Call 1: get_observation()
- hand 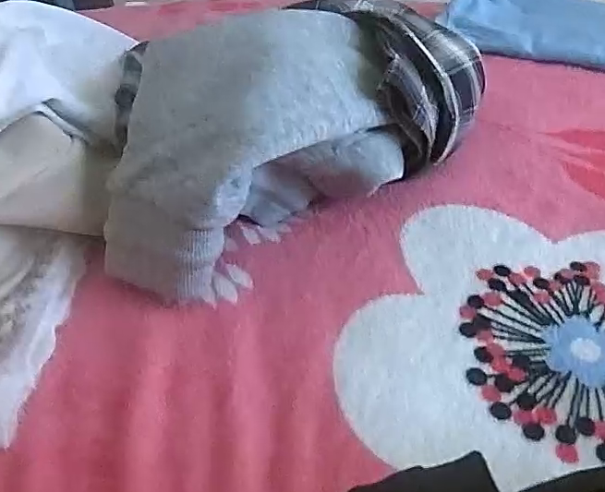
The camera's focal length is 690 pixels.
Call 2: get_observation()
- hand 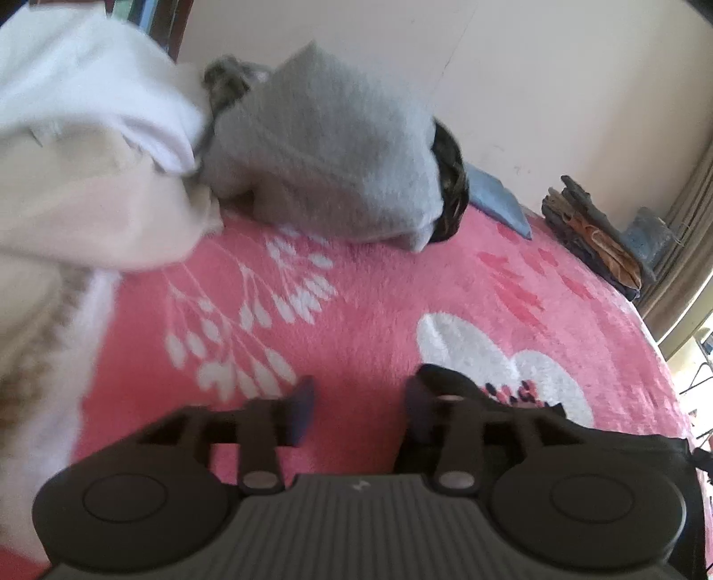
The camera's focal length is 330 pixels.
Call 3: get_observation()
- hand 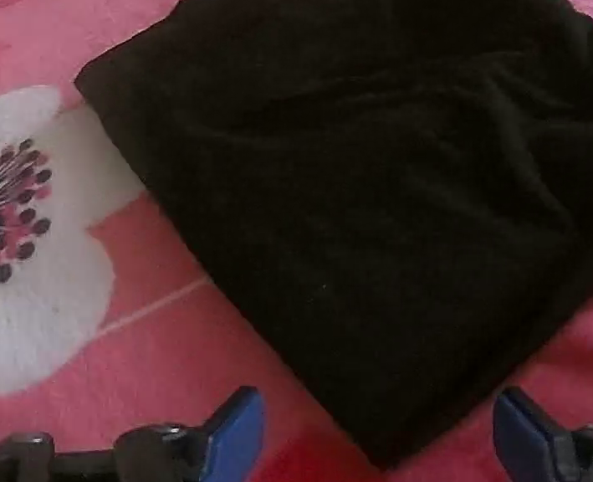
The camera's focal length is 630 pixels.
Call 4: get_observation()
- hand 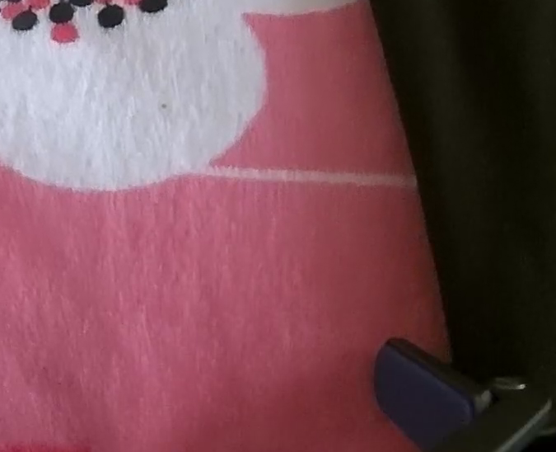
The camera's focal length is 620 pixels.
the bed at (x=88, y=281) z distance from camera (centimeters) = 16.3
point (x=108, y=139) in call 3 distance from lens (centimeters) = 33.5
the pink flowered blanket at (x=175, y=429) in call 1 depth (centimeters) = 31.4
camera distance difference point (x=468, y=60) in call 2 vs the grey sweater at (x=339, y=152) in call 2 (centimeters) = 82.3
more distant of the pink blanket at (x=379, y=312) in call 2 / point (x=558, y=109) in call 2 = point (x=558, y=109) in call 2
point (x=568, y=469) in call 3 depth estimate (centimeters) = 8.7
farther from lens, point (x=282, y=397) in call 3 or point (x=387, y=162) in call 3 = point (x=387, y=162) in call 3
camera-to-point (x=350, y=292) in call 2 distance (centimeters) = 23.6
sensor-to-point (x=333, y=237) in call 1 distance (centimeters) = 42.7
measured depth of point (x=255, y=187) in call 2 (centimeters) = 24.2
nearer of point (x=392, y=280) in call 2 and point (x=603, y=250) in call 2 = point (x=392, y=280) in call 2
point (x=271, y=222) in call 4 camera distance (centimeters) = 17.1
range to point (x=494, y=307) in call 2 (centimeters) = 30.0
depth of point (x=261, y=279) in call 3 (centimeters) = 24.3
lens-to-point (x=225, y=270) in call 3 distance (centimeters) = 25.0
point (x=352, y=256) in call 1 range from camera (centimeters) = 40.9
